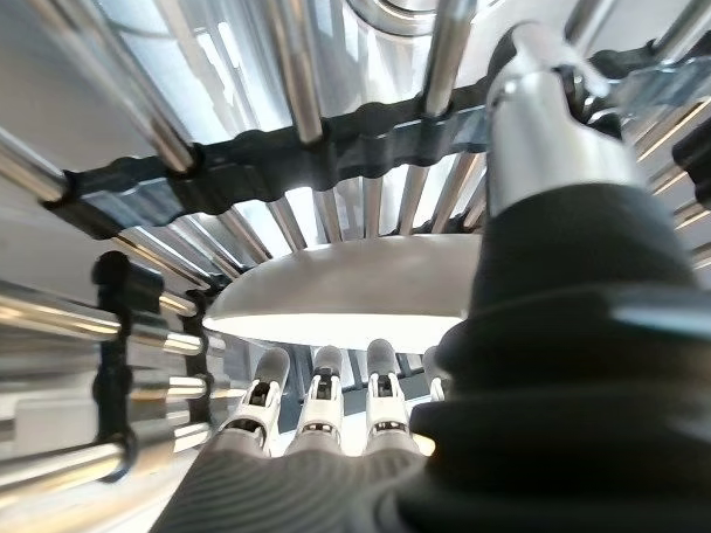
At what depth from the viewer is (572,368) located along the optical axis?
0.153ft

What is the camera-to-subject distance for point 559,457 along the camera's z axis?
44 mm

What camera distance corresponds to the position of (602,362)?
0.045 m

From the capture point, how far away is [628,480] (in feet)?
0.134

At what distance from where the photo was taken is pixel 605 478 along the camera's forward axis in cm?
4.2

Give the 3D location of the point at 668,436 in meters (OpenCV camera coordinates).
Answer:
(0.035, 0.019, 0.040)

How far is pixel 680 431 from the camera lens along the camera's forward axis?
4.0 cm

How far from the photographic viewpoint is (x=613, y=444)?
4.2cm

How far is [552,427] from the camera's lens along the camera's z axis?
0.145ft
